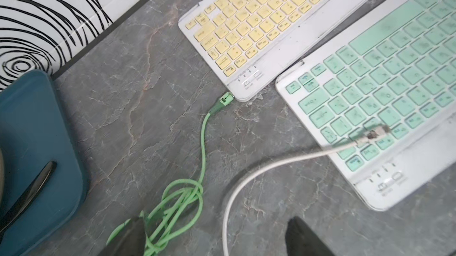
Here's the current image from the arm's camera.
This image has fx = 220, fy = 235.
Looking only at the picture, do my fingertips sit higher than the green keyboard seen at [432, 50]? no
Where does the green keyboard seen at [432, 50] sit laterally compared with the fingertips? right by 216 millimeters
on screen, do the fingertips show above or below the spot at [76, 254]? above
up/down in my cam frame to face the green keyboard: up
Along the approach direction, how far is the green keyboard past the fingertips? about 151 millimeters
